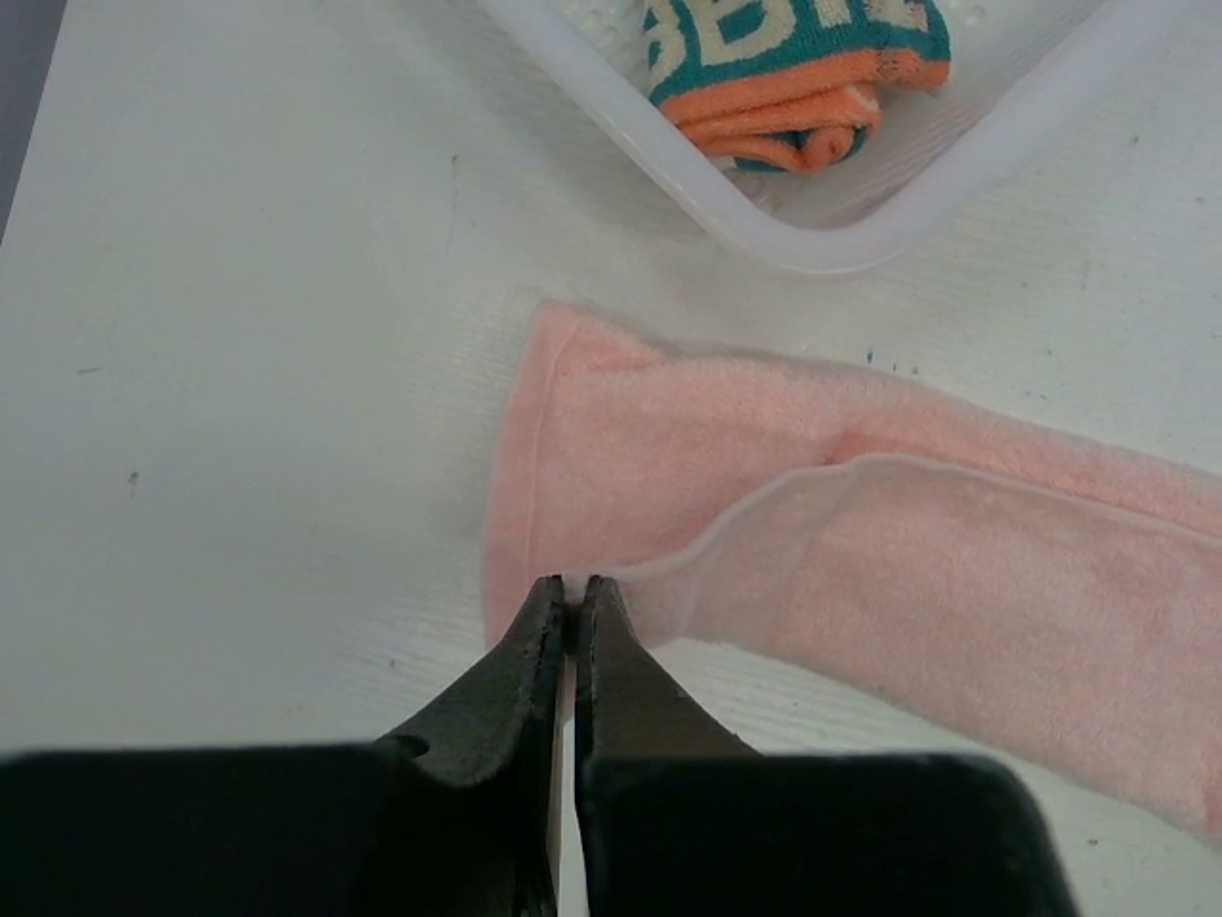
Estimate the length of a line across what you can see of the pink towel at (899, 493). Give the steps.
Real size ≈ 11.5 cm
Edges: (847, 681), (928, 390)
Size in the image = √((928 - 847)² + (681 - 390)²) = 302 px
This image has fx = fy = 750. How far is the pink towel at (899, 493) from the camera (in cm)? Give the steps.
Depth = focal length × real size / size in the image = 750 × 11.5 / 302 = 28.6 cm
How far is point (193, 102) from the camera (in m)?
0.306
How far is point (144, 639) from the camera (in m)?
0.298
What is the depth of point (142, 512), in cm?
30.0
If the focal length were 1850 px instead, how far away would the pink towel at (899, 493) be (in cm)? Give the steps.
Depth = focal length × real size / size in the image = 1850 × 11.5 / 302 = 70.4 cm
